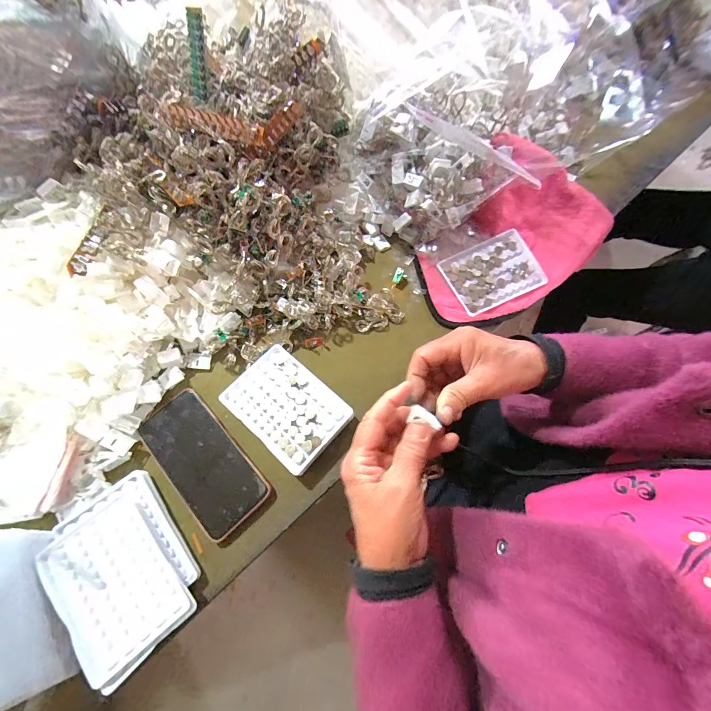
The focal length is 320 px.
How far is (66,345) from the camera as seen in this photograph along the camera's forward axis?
358 mm

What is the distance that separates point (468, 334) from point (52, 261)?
1.494 feet

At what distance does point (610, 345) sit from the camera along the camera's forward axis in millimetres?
307

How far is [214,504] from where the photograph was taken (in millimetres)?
520

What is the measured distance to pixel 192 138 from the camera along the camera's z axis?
0.398m

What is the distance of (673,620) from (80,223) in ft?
1.888

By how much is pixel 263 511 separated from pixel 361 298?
277mm

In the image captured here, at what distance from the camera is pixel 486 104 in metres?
0.566

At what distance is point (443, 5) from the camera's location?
1.720 feet

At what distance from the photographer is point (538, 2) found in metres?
0.525

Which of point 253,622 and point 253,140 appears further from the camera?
point 253,622

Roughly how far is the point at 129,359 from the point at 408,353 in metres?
0.331

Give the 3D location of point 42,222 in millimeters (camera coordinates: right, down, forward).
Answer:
(-368, -156, 381)

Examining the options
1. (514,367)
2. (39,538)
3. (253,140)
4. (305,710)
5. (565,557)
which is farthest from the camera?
(305,710)

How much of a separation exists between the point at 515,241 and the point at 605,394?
10.54 inches

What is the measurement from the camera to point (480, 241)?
0.486 metres

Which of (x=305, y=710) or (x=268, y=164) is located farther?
(x=305, y=710)

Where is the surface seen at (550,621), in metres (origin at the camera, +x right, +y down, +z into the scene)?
(0.111, 0.152, 0.185)

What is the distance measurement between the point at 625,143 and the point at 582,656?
0.685 metres

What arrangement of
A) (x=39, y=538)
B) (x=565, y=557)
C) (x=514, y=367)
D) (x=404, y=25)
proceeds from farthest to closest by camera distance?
(x=404, y=25)
(x=39, y=538)
(x=514, y=367)
(x=565, y=557)

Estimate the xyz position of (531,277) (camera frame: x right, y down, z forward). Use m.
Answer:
(0.248, -0.110, 0.457)

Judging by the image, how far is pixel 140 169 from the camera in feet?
1.290

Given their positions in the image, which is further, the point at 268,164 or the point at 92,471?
the point at 268,164
